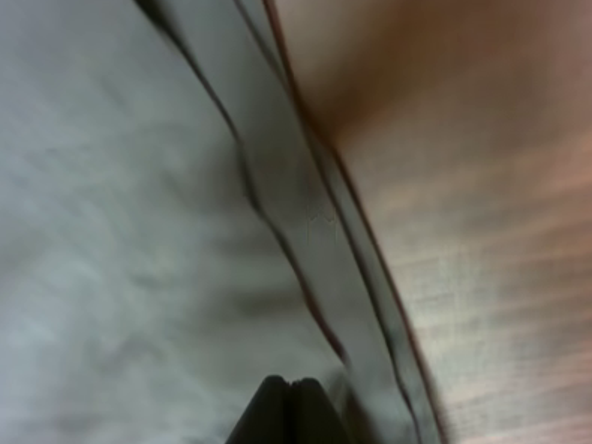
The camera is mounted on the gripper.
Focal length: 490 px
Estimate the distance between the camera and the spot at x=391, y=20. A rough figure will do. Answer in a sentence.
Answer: The range from the camera to the spot at x=391, y=20 is 10 centimetres.
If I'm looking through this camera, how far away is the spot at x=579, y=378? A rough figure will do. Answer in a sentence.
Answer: From where the picture was taken, the spot at x=579, y=378 is about 14 centimetres away.
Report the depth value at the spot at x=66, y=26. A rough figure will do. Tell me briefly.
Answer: The spot at x=66, y=26 sits 12 centimetres from the camera.
